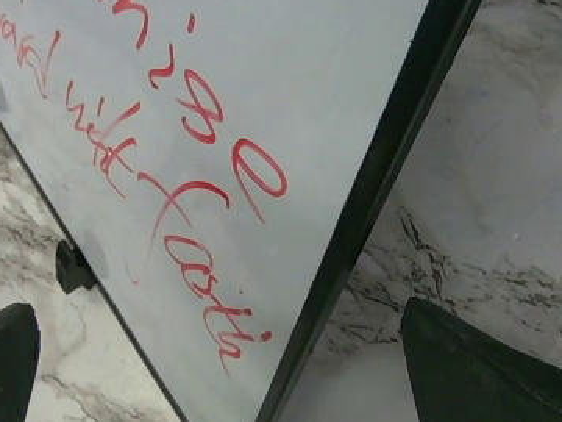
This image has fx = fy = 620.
What's the distance to the spot at <519, 272> from the camera position? Measure in mm. Tell me briefly.
The camera is 249 millimetres from the spot at <519, 272>.
What's the distance to the spot at <216, 346> from the camera position? Measure in mm. Tell me briefly.
The camera is 202 millimetres from the spot at <216, 346>.
What's the distance to the spot at <273, 69> from the camera position? Measure in mm. Tell me briefly.
The camera is 126 millimetres from the spot at <273, 69>.
